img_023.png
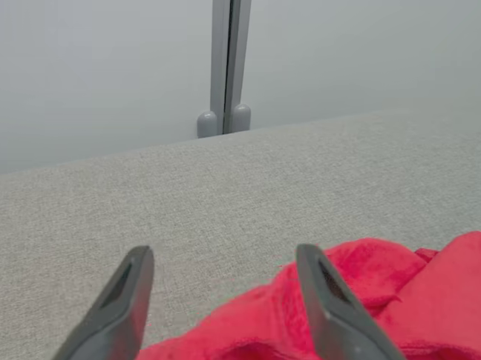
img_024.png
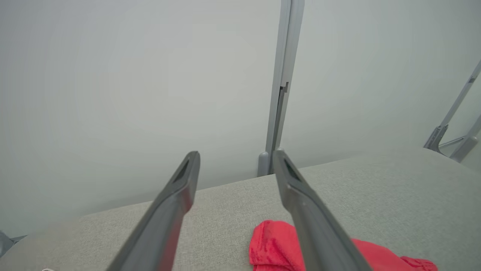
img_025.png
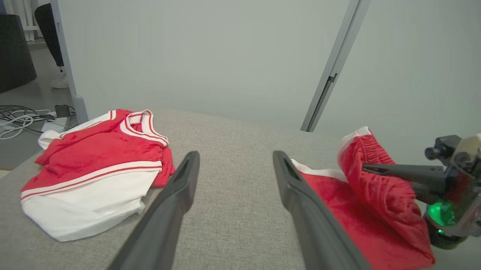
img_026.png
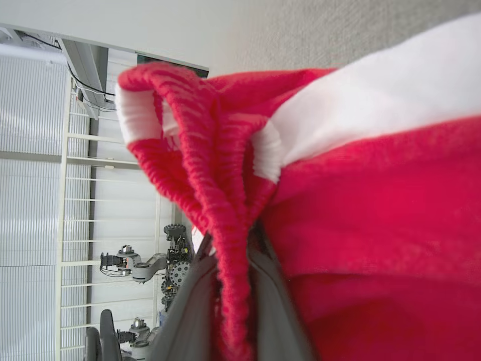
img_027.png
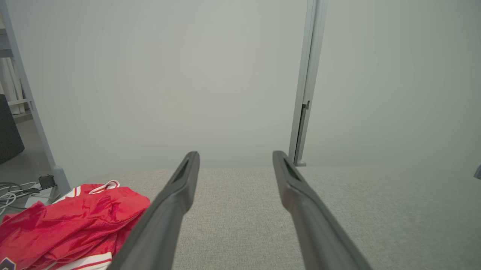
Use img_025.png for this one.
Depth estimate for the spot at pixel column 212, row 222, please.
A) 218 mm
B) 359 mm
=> A) 218 mm
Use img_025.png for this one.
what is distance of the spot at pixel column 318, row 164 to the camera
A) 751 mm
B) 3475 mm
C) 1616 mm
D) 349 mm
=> D) 349 mm
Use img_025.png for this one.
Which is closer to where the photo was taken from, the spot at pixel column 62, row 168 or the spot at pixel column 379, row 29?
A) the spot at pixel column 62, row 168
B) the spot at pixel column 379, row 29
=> A) the spot at pixel column 62, row 168
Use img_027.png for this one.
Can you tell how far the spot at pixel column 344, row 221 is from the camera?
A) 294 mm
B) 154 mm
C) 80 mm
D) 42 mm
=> A) 294 mm
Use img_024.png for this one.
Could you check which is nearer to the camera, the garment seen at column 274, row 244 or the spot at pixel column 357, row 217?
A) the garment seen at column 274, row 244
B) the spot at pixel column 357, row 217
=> A) the garment seen at column 274, row 244
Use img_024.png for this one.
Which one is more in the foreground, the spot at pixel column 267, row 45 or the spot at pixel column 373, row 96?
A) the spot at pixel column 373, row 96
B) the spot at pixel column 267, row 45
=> B) the spot at pixel column 267, row 45
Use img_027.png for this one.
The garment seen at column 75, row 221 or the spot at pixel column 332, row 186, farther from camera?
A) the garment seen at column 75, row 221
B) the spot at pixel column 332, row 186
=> B) the spot at pixel column 332, row 186
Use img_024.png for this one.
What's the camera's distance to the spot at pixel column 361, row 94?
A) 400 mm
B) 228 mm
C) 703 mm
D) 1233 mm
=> C) 703 mm
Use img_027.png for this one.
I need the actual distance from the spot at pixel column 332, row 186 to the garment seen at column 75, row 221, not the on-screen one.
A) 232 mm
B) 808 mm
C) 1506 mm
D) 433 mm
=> D) 433 mm
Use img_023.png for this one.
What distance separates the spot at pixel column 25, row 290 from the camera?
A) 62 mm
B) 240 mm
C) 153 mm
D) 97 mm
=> B) 240 mm
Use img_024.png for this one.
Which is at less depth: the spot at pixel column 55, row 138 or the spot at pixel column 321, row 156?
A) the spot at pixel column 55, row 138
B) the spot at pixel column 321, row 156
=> A) the spot at pixel column 55, row 138
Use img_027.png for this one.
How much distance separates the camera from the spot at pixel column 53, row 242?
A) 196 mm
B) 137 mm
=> A) 196 mm
